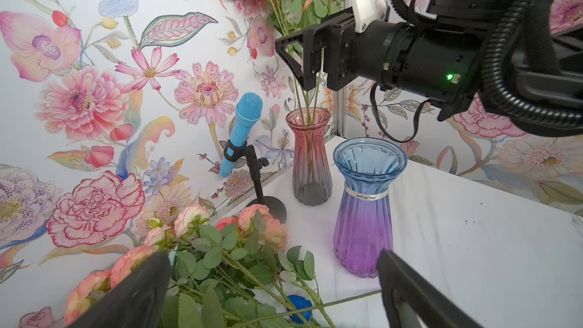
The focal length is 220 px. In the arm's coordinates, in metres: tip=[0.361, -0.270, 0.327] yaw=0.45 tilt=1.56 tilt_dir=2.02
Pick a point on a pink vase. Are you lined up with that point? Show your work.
Pink vase: pixel (309, 154)
Spot straight below the gripper: below the picture
Gap right in the picture ~ 0.058 m
Gap up in the picture ~ 0.364 m
Picture right, in the arm's axes = (cos(yaw), sin(yaw)) = (cos(0.45), sin(0.45)) = (0.900, 0.435)
Picture up, in the arm's axes = (-sin(yaw), cos(yaw)) = (-0.435, 0.900)
Move = gap right * picture right + gap up * picture up = 0.058 * (0.900, 0.435) + 0.364 * (-0.435, 0.900) = (-0.106, 0.353) m
New position = tip + move = (0.361, -0.270) + (-0.106, 0.353) = (0.255, 0.083) m
Length of the move = sqrt((-0.106)**2 + 0.353**2) = 0.369 m
Lined up (within 0.02 m)? 0.369 >= 0.02, so no
